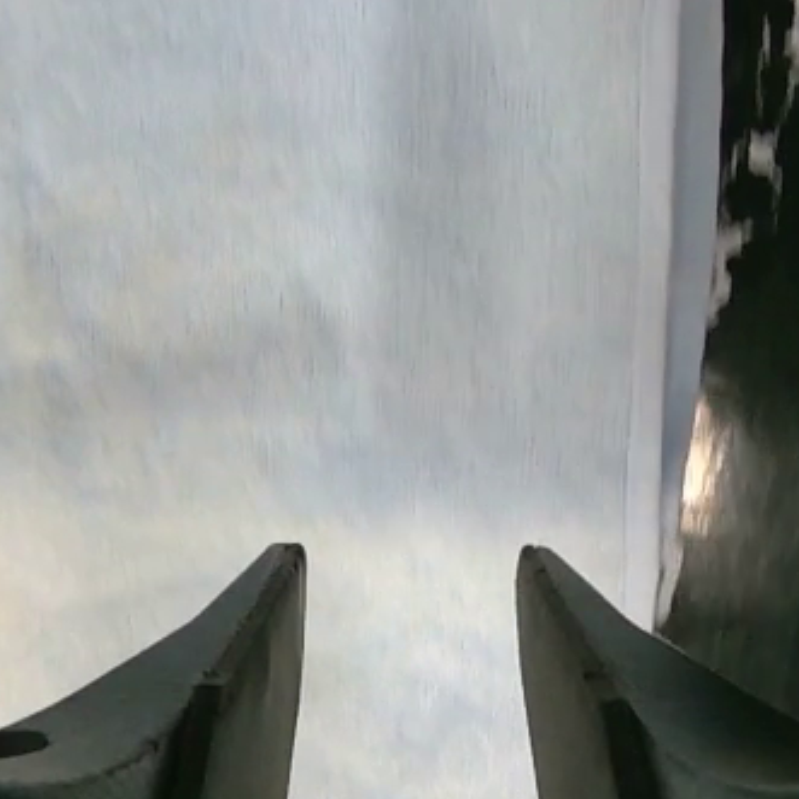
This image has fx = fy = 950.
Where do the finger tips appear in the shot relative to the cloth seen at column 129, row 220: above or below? below
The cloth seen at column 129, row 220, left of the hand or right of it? left
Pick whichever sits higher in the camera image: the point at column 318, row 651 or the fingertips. the fingertips
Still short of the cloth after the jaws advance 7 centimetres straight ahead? yes
